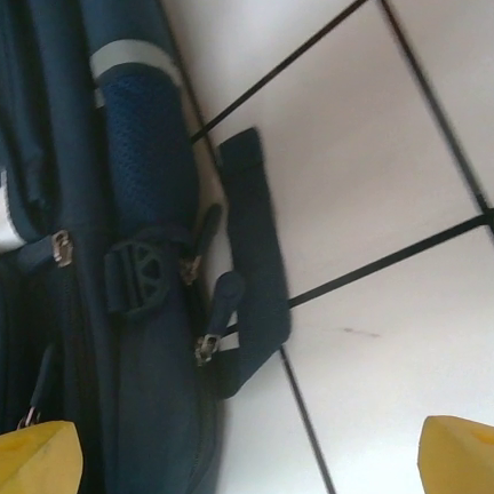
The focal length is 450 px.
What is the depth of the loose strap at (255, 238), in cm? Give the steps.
Actual size ≈ 11.5 cm
Endpoints: (250, 377), (259, 134)
Size in pixels = √((259 − 250)² + (377 − 134)²) = 243 px
Distance = focal length × actual size ÷ size in pixels = 450 × 11.5 ÷ 243 = 21.3 cm
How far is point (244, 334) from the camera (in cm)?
21.5
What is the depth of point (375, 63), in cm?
17.7
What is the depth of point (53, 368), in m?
0.205
